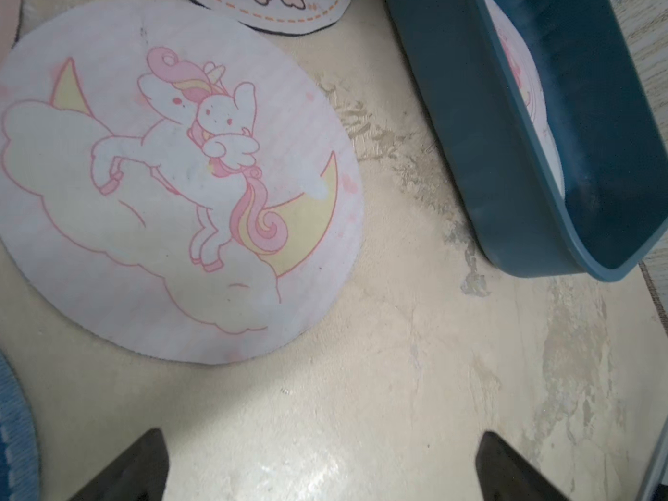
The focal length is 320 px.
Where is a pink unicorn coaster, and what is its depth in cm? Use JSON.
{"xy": [167, 164], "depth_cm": 15.2}
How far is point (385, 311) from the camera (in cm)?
19.9
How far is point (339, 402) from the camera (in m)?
0.173
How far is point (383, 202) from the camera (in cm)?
21.5
